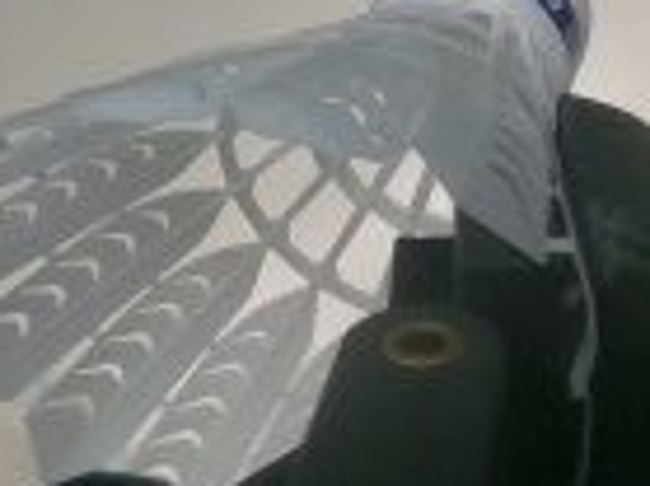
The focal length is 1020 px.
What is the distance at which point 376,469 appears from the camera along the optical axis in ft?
0.205

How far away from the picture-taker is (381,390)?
0.227ft

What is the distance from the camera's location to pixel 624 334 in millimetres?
77

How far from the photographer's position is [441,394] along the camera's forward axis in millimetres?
68

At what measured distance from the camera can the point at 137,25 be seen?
0.902ft

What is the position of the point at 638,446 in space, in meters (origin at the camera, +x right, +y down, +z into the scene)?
(0.024, 0.016, 0.079)

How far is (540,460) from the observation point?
81 millimetres

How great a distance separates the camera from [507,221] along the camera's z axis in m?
0.087

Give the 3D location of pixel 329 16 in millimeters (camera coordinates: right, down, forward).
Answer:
(2, -70, 311)

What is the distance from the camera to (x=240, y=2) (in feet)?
0.949

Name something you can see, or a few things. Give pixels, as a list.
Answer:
- shuttlecock (273, 203)
